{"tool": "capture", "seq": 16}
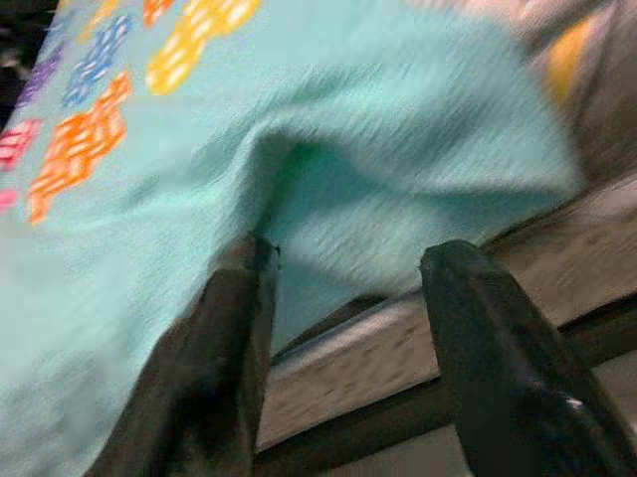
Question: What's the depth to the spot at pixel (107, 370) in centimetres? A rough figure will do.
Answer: Roughly 18 cm.

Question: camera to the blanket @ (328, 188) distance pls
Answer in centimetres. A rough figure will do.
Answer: Estimated at 11 cm.

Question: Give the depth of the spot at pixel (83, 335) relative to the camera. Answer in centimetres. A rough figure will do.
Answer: Roughly 19 cm.

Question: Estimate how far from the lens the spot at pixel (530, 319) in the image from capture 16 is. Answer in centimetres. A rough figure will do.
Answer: Approximately 6 cm.

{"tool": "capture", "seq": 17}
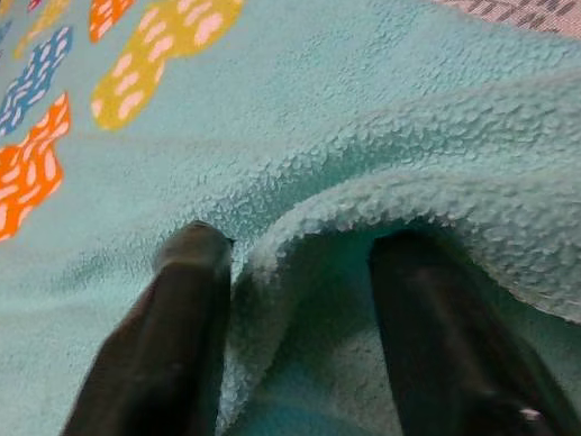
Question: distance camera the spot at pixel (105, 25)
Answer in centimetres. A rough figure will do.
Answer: 32 cm or so.

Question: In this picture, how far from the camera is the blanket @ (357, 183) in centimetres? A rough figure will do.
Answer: About 9 cm from the camera.

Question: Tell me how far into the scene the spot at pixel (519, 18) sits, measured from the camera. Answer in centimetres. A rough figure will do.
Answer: 11 cm or so.

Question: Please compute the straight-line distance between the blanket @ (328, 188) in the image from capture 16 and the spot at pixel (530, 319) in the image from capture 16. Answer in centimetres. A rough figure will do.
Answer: Around 6 cm, point to point.

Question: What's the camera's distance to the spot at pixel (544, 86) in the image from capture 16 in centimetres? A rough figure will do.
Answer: Depth: 10 cm.

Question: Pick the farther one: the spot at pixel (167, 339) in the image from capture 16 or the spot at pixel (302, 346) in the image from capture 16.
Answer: That's the spot at pixel (302, 346) in the image from capture 16.

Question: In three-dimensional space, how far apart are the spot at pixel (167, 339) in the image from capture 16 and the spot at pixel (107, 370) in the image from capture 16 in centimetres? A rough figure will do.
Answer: Roughly 14 cm in a straight line.

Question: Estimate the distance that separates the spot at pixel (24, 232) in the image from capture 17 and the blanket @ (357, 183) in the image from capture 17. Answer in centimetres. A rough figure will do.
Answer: About 20 cm, straight-line.

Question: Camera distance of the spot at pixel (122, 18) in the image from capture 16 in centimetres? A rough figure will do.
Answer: Its depth is about 41 cm.

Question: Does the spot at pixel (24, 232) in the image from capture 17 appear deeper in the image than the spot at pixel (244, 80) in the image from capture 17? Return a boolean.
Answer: true

